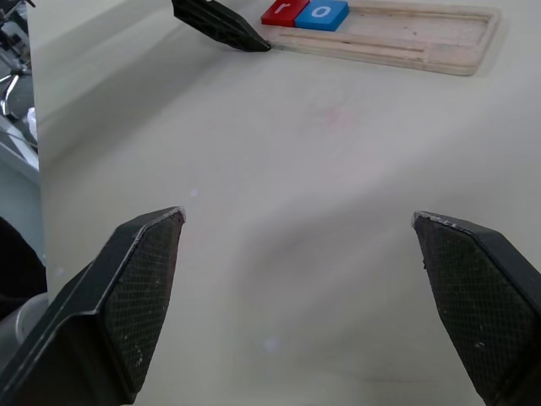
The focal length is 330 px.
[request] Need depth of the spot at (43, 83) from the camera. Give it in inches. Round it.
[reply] 12in, roughly.
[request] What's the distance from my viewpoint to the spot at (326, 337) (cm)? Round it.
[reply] Close to 11cm.
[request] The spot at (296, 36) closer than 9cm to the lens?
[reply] No.
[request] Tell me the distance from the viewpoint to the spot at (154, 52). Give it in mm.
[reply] Depth: 266mm.
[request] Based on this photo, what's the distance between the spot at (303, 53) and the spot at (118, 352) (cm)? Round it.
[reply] Around 20cm, point to point.
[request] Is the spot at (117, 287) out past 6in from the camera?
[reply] No.
